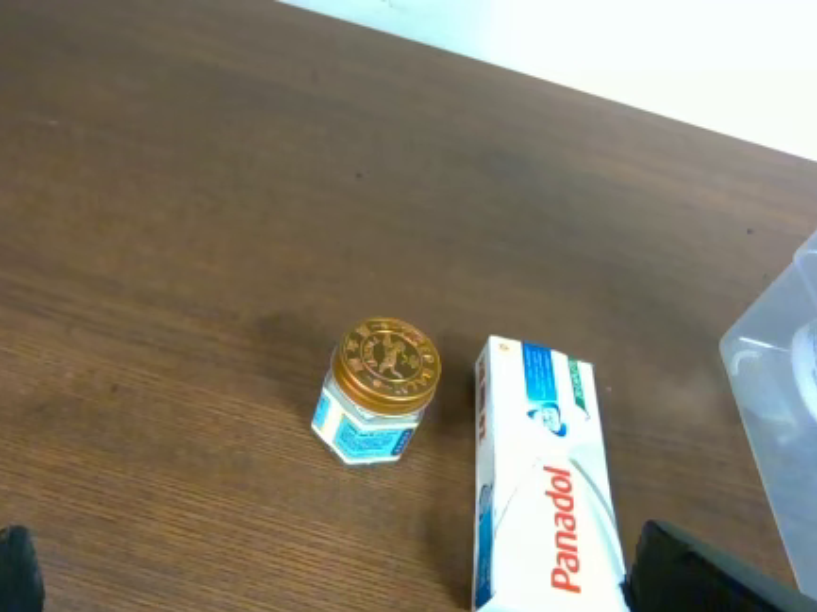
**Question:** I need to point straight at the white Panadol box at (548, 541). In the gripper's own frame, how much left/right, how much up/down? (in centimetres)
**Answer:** Right 7.4 cm and down 8.7 cm.

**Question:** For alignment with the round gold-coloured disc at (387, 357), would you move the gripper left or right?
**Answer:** Right.

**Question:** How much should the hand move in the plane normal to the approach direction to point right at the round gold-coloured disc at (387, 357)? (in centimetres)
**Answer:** Right 1.7 cm and down 3.2 cm.

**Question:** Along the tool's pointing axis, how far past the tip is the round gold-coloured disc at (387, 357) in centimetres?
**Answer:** 12.8 cm.

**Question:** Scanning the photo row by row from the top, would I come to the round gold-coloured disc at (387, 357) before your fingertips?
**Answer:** Yes.

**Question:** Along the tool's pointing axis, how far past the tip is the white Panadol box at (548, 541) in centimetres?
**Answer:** 9.3 cm.

